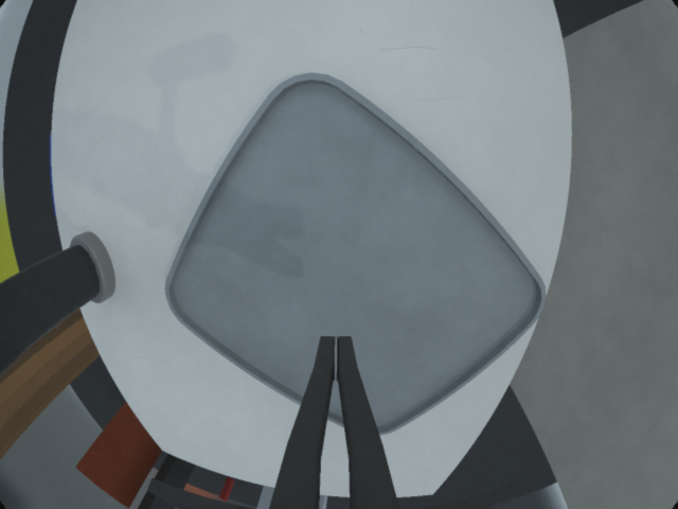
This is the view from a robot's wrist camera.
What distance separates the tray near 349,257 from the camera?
Around 0.192 m
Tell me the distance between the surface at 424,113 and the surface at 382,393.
Around 0.253 m
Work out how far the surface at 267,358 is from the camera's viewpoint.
Around 0.233 m
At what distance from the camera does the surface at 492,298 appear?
Around 0.194 m
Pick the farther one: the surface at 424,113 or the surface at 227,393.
The surface at 227,393
